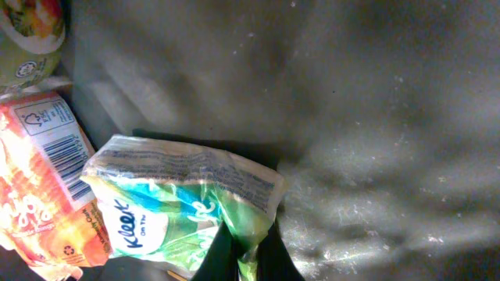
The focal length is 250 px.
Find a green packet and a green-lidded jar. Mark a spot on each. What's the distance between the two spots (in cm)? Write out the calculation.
Green packet: pixel (173, 187), depth ≈ 8.5 cm
Green-lidded jar: pixel (32, 22), depth ≈ 7.5 cm
Difference across the image ≈ 6.5 cm
Depth difference = 8.5 - 7.5 = 1.0 cm
Distance = √(difference across the image² + depth difference²) = √(6.5² + 1.0²) = 6.6 cm
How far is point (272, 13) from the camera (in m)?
0.072
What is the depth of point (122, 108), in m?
0.102
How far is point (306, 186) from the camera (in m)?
0.098
